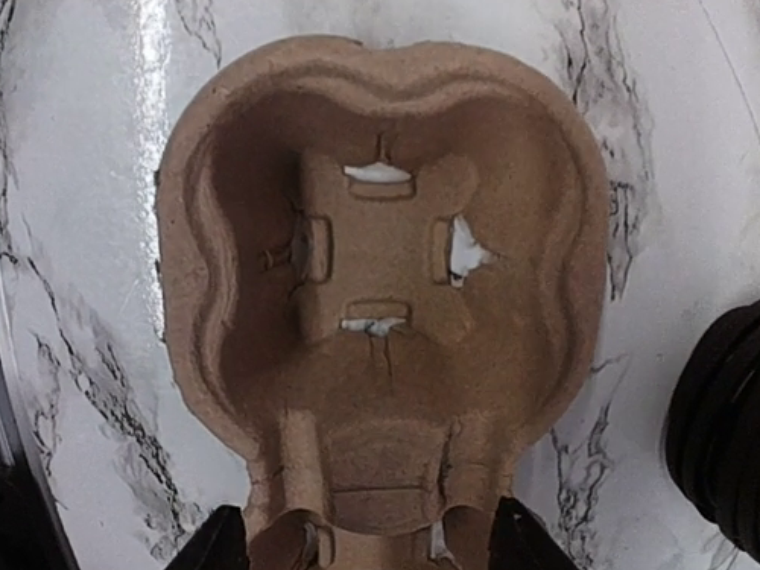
The sideways correction needed to align the end effector with the brown cardboard cup carrier at (380, 444) is 0.003 m to the right.
Moving straight along its axis, the tool tip reaches the level of the brown cardboard cup carrier at (380, 444) after 0.031 m.
